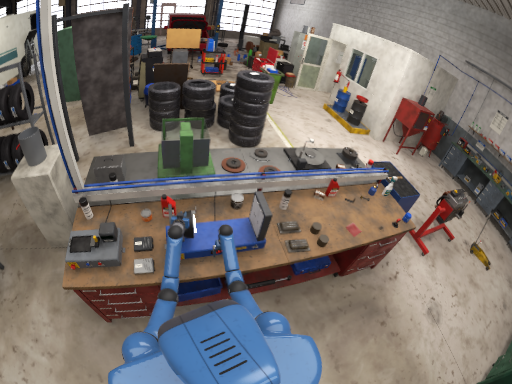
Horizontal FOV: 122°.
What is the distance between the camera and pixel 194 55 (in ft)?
31.633

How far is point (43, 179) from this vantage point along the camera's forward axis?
155.1cm

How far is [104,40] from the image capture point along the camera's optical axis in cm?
253.8

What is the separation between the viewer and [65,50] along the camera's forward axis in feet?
12.742

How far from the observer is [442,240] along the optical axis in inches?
135.18

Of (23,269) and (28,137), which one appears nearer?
(28,137)

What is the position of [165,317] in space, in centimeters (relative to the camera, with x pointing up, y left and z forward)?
(-50.3, 36.3, 82.8)

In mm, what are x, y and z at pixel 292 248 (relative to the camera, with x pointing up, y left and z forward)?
(-413, -267, 1712)

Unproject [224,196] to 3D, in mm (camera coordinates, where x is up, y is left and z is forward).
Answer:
(-38, 267, 2028)

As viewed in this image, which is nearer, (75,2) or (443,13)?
(443,13)

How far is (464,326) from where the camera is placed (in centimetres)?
216.2

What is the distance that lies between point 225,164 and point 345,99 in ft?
17.372

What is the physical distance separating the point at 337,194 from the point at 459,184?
6032 millimetres

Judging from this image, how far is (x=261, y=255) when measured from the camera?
5.447 feet

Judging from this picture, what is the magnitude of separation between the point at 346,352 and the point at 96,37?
16.548ft

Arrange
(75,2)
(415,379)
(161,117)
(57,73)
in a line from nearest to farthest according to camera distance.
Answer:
1. (415,379)
2. (57,73)
3. (161,117)
4. (75,2)

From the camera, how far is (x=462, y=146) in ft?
16.824

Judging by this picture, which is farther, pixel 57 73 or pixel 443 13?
pixel 443 13

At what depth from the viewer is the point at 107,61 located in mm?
2861

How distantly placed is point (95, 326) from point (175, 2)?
19223 millimetres

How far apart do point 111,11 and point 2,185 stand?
10.967 ft

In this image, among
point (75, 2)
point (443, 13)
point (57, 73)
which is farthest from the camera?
point (75, 2)

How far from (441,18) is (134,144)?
9.842m
